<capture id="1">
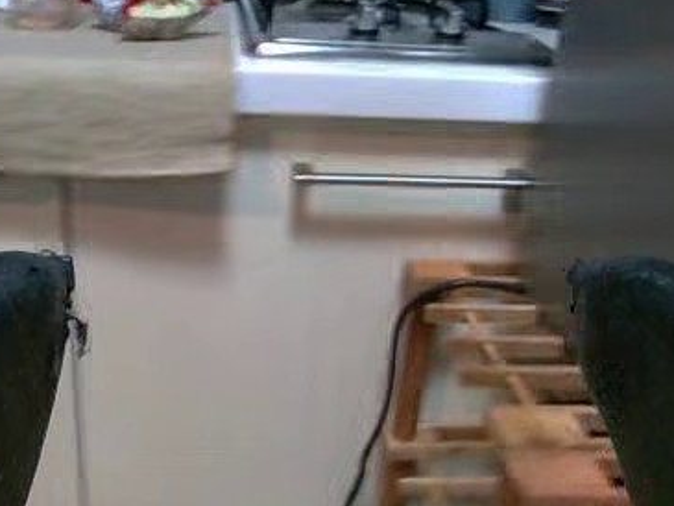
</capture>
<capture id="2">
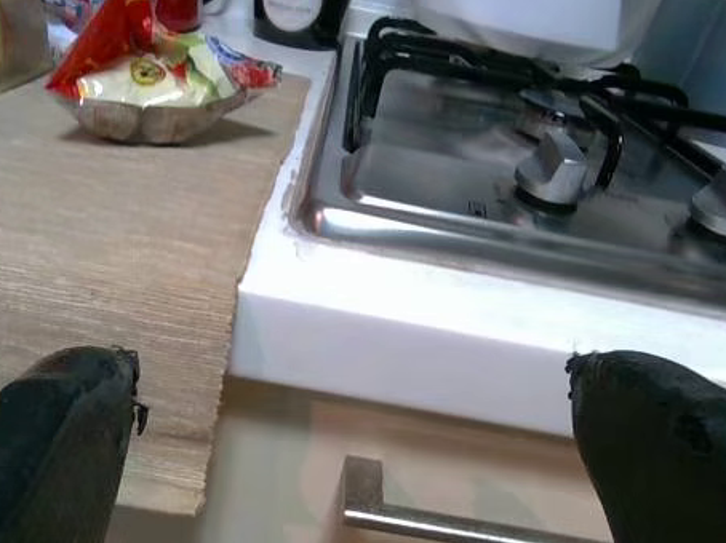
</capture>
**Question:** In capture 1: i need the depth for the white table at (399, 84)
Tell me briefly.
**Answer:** The white table at (399, 84) sits about 22.8 inches away.

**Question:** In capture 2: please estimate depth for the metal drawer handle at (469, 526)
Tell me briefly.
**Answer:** Roughly 9.7 inches.

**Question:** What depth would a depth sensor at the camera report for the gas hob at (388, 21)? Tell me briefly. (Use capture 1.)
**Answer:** Around 27.2 inches.

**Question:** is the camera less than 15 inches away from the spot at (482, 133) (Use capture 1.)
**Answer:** Nope.

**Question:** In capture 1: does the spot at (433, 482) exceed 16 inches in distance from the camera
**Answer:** Yep.

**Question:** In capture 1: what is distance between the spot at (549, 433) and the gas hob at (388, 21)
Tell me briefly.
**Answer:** About 15.8 inches apart.

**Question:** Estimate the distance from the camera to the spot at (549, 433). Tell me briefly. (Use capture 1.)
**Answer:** About 18.2 inches.

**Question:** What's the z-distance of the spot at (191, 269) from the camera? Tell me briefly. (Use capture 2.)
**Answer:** Looks like 7.9 inches.

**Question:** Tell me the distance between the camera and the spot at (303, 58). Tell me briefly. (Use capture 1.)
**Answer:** Looks like 23.6 inches.

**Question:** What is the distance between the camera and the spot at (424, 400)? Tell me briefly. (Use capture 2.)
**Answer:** Roughly 8.5 inches.

